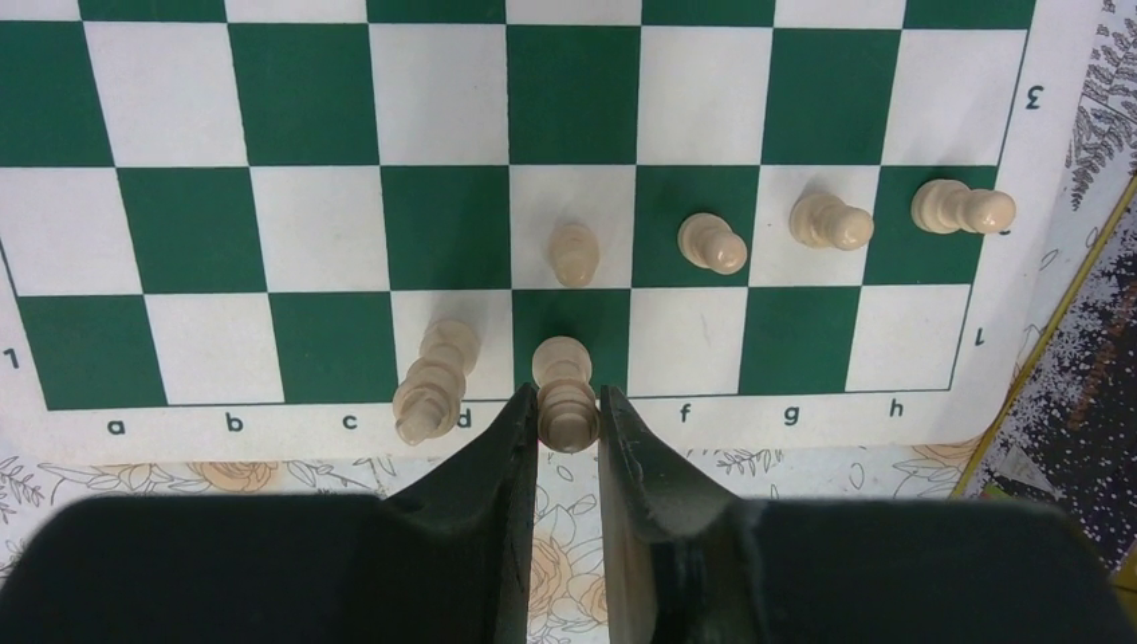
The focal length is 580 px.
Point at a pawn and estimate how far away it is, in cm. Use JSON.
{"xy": [953, 208], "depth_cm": 16.5}
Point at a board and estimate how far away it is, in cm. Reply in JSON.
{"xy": [298, 171], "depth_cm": 16.6}
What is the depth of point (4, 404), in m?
0.183
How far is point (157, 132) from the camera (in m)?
0.161
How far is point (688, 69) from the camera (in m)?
0.162
